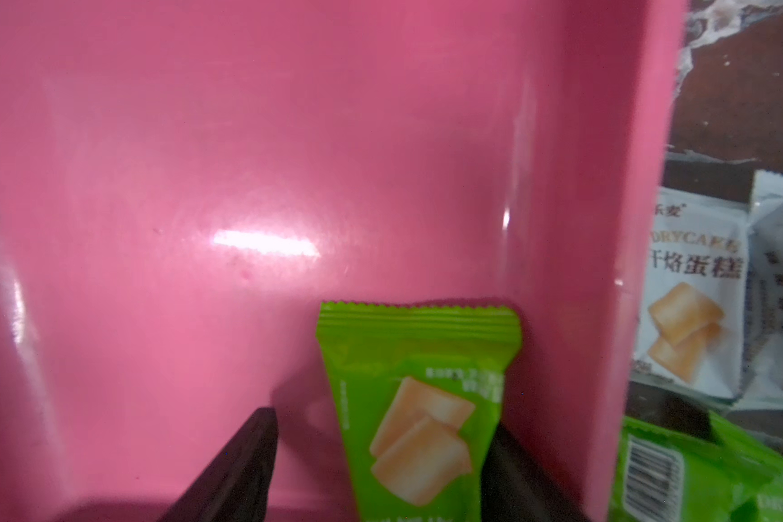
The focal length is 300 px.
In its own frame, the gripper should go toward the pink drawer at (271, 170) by 0.027 m to the left and 0.069 m up.
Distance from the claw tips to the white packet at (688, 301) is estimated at 0.123 m.
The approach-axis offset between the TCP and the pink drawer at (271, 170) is 0.019 m.
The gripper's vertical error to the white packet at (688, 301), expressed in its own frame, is 0.022 m up.
